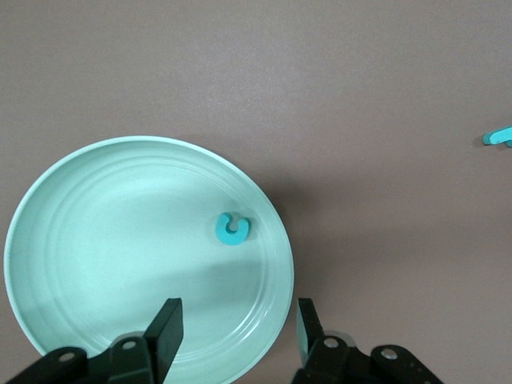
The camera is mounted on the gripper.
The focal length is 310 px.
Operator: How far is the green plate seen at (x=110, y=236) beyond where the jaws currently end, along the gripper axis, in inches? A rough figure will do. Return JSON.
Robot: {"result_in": 3}
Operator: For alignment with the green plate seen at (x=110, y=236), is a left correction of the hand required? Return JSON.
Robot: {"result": true}
